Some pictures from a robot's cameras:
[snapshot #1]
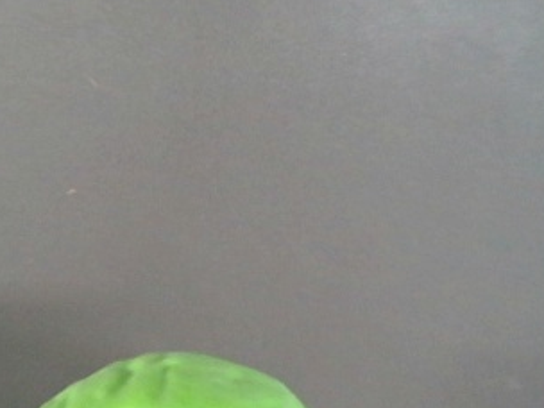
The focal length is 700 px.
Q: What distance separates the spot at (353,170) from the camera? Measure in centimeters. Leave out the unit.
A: 41.2
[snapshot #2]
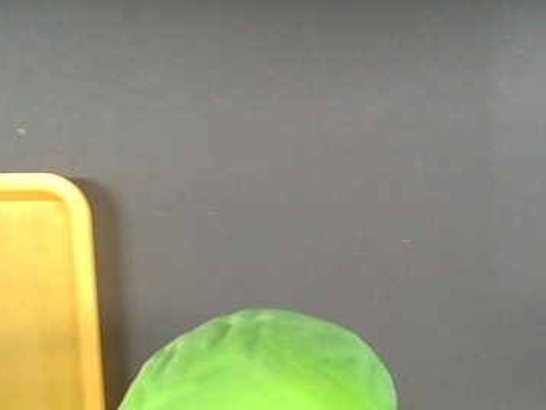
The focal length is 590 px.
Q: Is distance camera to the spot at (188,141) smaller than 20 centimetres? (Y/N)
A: N
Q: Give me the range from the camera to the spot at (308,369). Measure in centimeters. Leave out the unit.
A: 13.3
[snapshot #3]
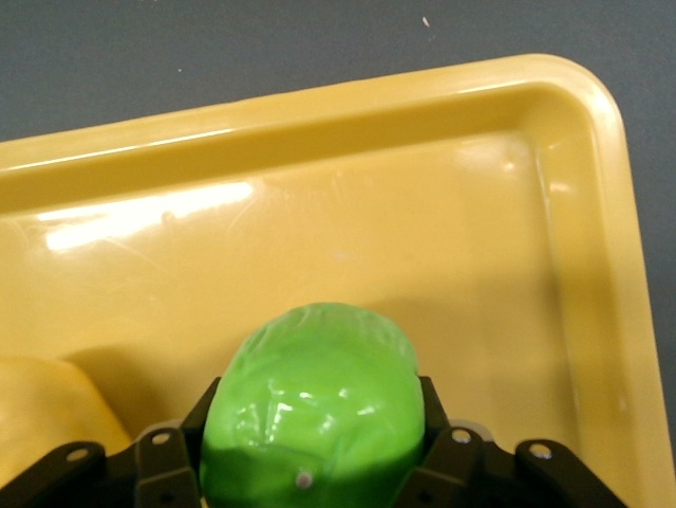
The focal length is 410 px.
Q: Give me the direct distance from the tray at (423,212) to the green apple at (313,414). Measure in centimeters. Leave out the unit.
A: 11.7
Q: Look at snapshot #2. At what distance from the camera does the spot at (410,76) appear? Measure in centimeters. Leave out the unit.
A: 47.7
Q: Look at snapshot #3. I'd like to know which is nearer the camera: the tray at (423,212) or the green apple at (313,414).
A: green apple
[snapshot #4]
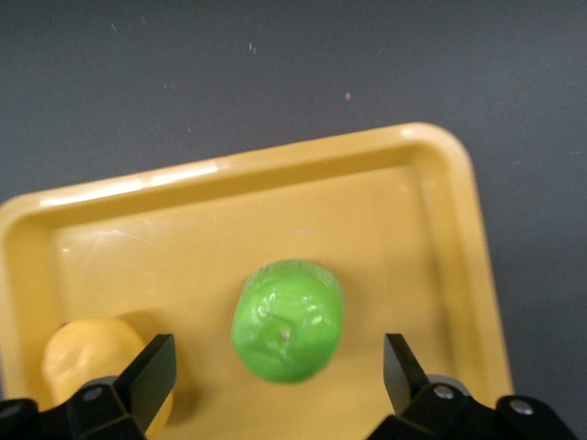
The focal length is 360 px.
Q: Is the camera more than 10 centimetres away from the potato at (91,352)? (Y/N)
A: Y
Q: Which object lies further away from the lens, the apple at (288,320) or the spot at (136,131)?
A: spot at (136,131)
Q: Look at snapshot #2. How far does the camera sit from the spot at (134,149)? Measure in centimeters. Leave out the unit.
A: 49.5
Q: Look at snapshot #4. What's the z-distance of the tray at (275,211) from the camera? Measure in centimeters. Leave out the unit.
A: 25.9
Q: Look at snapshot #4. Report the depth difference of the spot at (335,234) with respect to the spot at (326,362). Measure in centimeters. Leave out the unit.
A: 6.2
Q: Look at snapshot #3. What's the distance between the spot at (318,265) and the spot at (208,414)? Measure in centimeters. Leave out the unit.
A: 9.4
